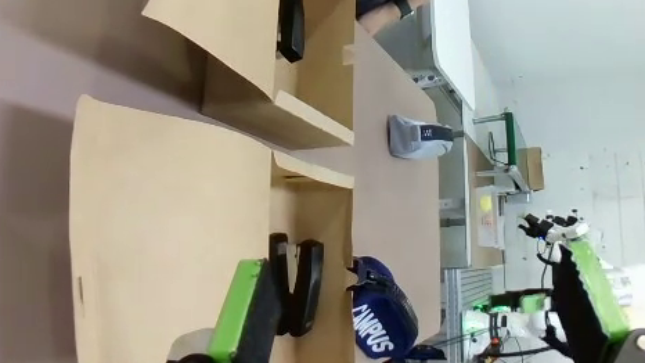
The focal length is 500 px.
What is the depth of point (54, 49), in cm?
31.1
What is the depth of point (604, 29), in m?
3.24
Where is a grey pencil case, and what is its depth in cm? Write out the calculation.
Location: (421, 137)
Opposite edges: (414, 159), (422, 121)
Apparent size = √((422 - 414)² + (159 - 121)²) = 39 px
Real size ≈ 7.9 cm
Distance = focal length · real size / apparent size = 500 · 7.9 / 39 = 101.3 cm
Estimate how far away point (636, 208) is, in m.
3.33
